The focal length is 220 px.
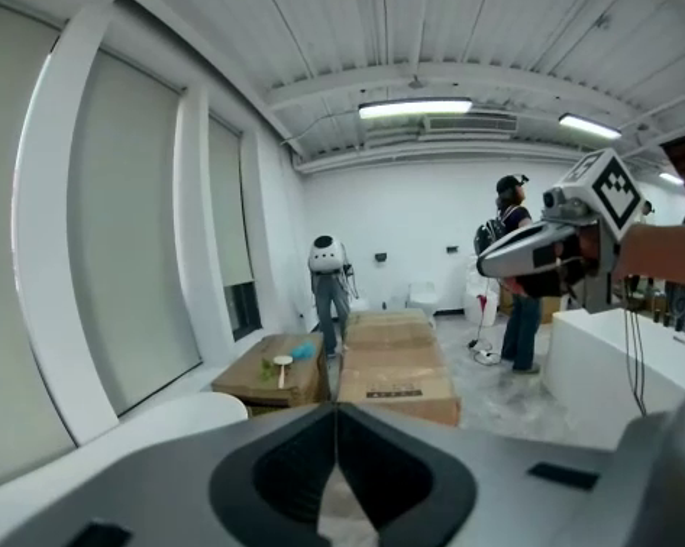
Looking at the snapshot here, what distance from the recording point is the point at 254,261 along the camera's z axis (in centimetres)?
204.2

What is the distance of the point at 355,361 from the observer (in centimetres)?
109.7

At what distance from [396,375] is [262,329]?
154.3 centimetres

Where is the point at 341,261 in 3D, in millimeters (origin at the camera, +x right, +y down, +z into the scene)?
(-12, -105, 1844)

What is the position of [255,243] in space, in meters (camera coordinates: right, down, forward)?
(-0.836, -0.297, 2.026)

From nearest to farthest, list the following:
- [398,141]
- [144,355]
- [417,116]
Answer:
[144,355], [417,116], [398,141]

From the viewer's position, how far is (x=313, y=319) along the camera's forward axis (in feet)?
10.151

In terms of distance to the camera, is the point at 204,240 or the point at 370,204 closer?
the point at 204,240

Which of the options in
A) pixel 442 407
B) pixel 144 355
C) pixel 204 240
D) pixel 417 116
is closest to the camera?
pixel 442 407

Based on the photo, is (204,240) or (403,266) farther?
(403,266)

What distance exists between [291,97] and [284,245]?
4.888ft

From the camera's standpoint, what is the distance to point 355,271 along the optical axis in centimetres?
318.2

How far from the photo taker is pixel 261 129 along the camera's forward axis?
202.8 cm

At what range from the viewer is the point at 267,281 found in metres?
2.055

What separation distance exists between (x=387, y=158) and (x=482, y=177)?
1.414m

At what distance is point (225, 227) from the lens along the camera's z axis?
5.602ft

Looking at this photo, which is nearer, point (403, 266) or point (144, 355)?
point (144, 355)

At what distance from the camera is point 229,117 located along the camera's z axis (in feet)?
5.470

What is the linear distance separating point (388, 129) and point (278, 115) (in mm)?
1400

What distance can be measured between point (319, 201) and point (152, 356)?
9.201 ft

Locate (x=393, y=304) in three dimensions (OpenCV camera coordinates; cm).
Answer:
(74.5, 45.1, 313.3)

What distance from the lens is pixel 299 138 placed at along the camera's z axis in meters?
2.525

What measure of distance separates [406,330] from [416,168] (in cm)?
262.4
